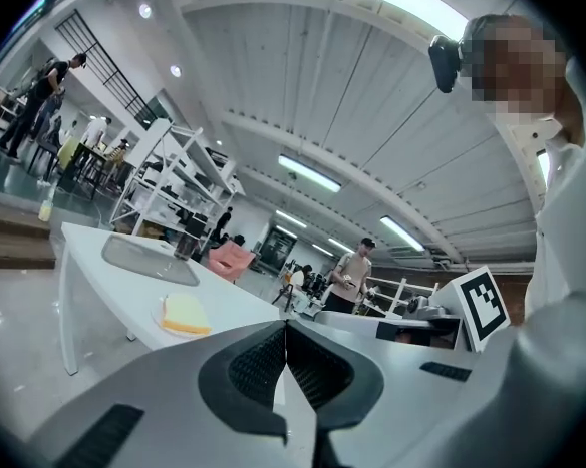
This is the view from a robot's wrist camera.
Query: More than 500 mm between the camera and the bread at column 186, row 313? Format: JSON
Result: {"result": false}
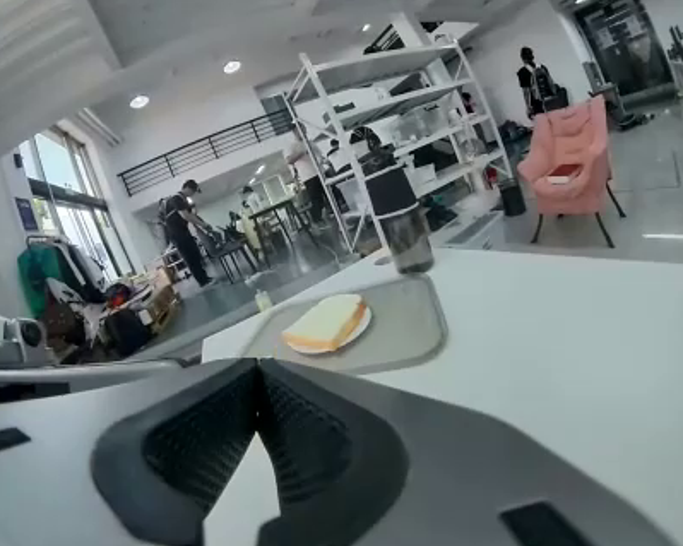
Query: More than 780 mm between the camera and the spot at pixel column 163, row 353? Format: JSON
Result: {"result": true}
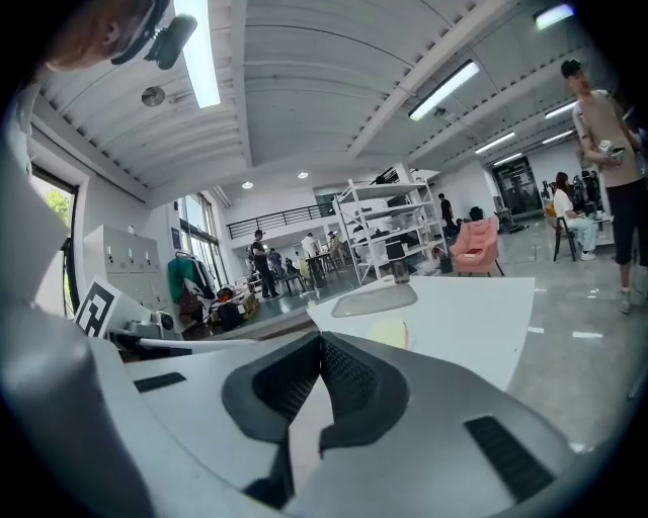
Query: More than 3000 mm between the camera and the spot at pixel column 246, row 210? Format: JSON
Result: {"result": true}
